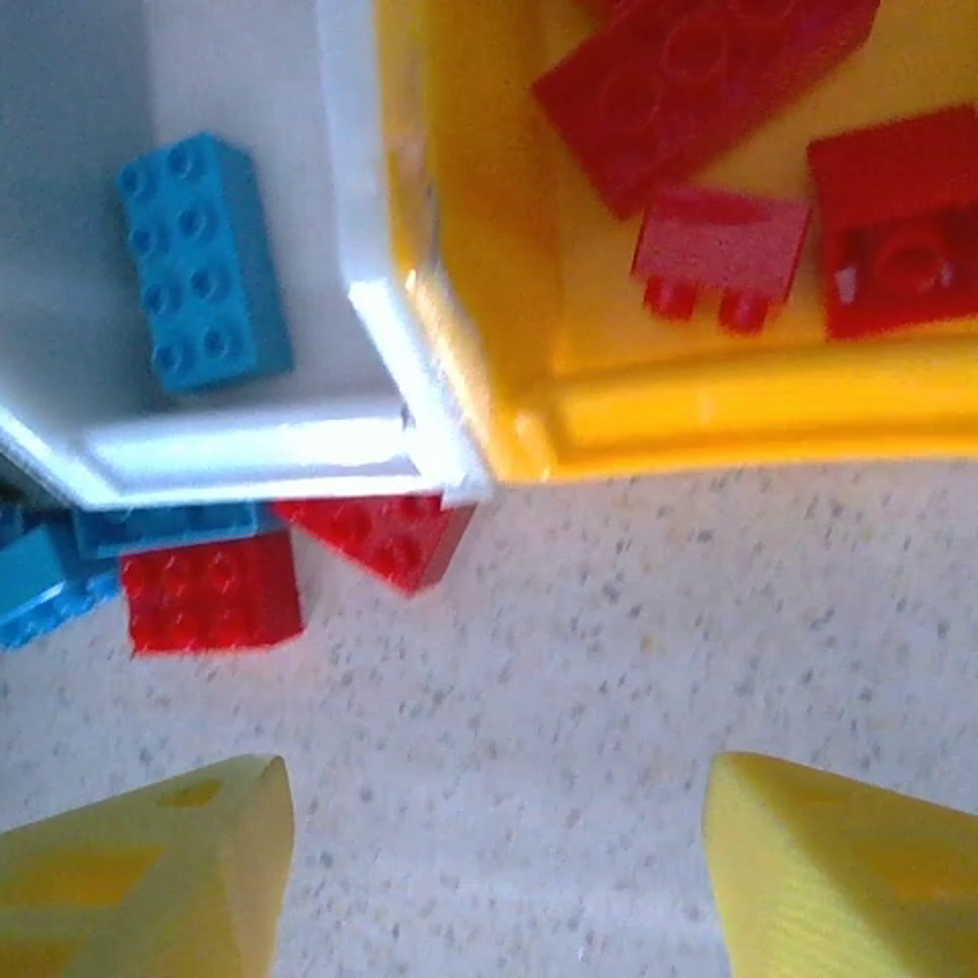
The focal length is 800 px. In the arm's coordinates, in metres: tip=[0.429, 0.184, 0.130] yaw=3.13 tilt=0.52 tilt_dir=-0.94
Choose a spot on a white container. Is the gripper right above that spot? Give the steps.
White container: pixel (13, 111)
Where the gripper would land: (643, 608)
Error right in the image ≈ -0.143 m
Error up in the image ≈ 0.125 m
Image right, in the arm's axes = (cos(yaw), sin(yaw)) = (cos(3.13), sin(3.13)) = (-1.000, 0.012)
Image up, in the arm's axes = (-sin(yaw), cos(yaw)) = (-0.012, -1.000)
Move = error right × image right + error up × image up = -0.143 × (-1.000, 0.012) + 0.125 × (-0.012, -1.000) = (0.141, -0.127) m
Goal = tip + move = (0.429, 0.184) + (0.141, -0.127) = (0.570, 0.057) m
Length of the move = √(0.141² + (-0.127)²) = 0.190 m
Lined up (within 0.02 m)? 0.190 ≥ 0.02, so no
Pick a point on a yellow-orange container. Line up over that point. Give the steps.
Yellow-orange container: pixel (577, 386)
Where the gripper would land: (643, 608)
Error right in the image ≈ -0.006 m
Error up in the image ≈ 0.053 m
Image right, in the arm's axes = (cos(yaw), sin(yaw)) = (cos(3.13), sin(3.13)) = (-1.000, 0.012)
Image up, in the arm's axes = (-sin(yaw), cos(yaw)) = (-0.012, -1.000)
Move = error right × image right + error up × image up = -0.006 × (-1.000, 0.012) + 0.053 × (-0.012, -1.000) = (0.005, -0.053) m
Goal = tip + move = (0.429, 0.184) + (0.005, -0.053) = (0.434, 0.131) m
Length of the move = √(0.005² + (-0.053)²) = 0.053 m
Already lined up (within 0.02 m)? 0.053 ≥ 0.02, so no
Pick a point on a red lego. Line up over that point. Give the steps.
Red lego: pixel (913, 192)
Where the gripper would land: (643, 608)
Error right in the image ≈ 0.056 m
Error up in the image ≈ 0.089 m
Image right, in the arm's axes = (cos(yaw), sin(yaw)) = (cos(3.13), sin(3.13)) = (-1.000, 0.012)
Image up, in the arm's axes = (-sin(yaw), cos(yaw)) = (-0.012, -1.000)
Move = error right × image right + error up × image up = 0.056 × (-1.000, 0.012) + 0.089 × (-0.012, -1.000) = (-0.057, -0.088) m
Goal = tip + move = (0.429, 0.184) + (-0.057, -0.088) = (0.372, 0.096) m
Length of the move = √((-0.057)² + (-0.088)²) = 0.105 m
Already lined up (within 0.02 m)? 0.105 ≥ 0.02, so no
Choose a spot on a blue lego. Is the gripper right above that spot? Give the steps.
Blue lego: pixel (198, 235)
Where the gripper would land: (643, 608)
Error right in the image ≈ -0.110 m
Error up in the image ≈ 0.098 m
Image right, in the arm's axes = (cos(yaw), sin(yaw)) = (cos(3.13), sin(3.13)) = (-1.000, 0.012)
Image up, in the arm's axes = (-sin(yaw), cos(yaw)) = (-0.012, -1.000)
Move = error right × image right + error up × image up = -0.110 × (-1.000, 0.012) + 0.098 × (-0.012, -1.000) = (0.109, -0.099) m
Goal = tip + move = (0.429, 0.184) + (0.109, -0.099) = (0.538, 0.085) m
Length of the move = √(0.109² + (-0.099)²) = 0.147 m
Lined up (within 0.02 m)? 0.147 ≥ 0.02, so no
